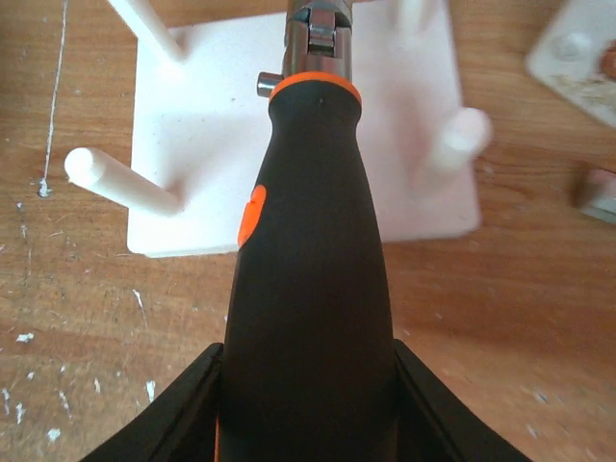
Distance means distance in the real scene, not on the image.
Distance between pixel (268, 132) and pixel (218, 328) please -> Approx. 9.6 cm.
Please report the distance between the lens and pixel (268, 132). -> Approx. 17.8 cm.
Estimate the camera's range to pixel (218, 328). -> Approx. 17.7 cm.
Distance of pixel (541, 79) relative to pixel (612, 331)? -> Approx. 11.9 cm.
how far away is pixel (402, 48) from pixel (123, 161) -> Approx. 15.5 cm.
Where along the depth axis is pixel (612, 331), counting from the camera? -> Approx. 15.7 cm.
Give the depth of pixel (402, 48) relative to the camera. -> Approx. 17.8 cm.
